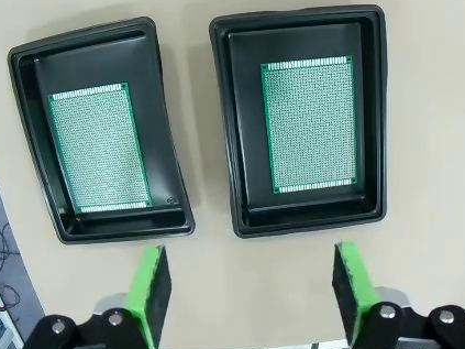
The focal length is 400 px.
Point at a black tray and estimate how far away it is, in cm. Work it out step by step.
Position in the image: (247, 40)
Edges: (224, 127), (385, 111)
Size in pixels = √((385 − 224)² + (127 − 111)²) = 162 px
Physical size ≈ 13.4 cm
Depth = focal length × physical size ÷ size in pixels = 400 × 13.4 ÷ 162 = 33.1 cm
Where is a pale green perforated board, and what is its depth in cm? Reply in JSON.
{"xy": [91, 117], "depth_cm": 33.6}
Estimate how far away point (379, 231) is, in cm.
38.4
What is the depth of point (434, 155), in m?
0.362
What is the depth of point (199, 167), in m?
0.357
